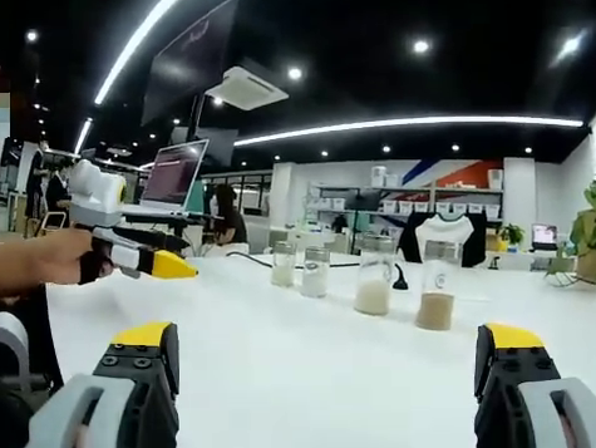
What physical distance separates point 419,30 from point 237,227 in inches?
106.94

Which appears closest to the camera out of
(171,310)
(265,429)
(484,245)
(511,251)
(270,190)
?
(265,429)

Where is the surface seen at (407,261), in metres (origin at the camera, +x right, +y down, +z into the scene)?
(0.522, 0.188, 1.198)

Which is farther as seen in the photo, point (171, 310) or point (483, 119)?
point (483, 119)

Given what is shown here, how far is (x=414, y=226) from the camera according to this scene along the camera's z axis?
1.263m

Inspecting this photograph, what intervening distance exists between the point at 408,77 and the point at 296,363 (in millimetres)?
3627

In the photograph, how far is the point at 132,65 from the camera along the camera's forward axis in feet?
9.281

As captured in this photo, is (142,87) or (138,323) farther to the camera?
(142,87)

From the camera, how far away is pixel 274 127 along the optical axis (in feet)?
16.714

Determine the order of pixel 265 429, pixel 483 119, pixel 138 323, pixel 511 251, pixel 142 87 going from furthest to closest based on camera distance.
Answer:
pixel 142 87
pixel 483 119
pixel 511 251
pixel 138 323
pixel 265 429

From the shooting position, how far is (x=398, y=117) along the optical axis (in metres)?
4.036

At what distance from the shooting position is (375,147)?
5351mm

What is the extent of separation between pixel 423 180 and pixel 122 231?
5.511 m

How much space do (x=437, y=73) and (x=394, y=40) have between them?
825 millimetres

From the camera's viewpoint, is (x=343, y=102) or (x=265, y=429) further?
(x=343, y=102)

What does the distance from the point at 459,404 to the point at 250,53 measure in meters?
3.550

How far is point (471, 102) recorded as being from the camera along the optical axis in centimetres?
303.6

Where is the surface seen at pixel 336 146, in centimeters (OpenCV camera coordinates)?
(83.2, -169.9, 557.9)

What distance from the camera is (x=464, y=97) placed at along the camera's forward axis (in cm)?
295.7

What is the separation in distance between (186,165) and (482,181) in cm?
515.2

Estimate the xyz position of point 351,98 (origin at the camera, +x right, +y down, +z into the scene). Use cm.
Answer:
(80.5, -194.5, 372.6)

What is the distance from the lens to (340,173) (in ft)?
19.352

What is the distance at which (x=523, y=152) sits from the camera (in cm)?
353.5
